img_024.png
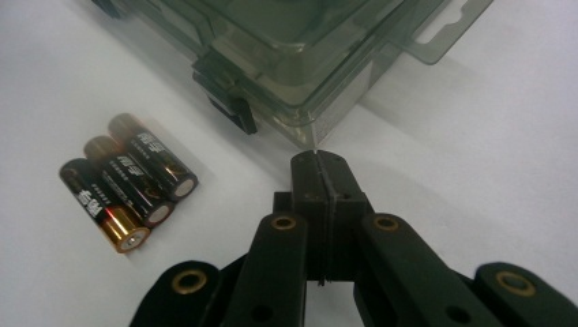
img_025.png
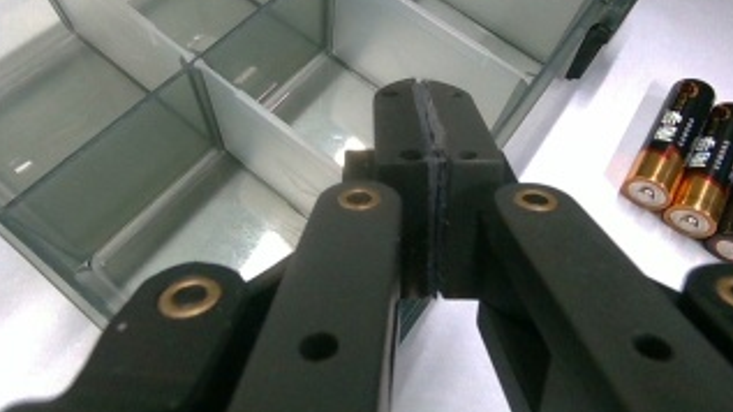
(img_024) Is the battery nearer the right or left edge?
Left
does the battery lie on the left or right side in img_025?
Right
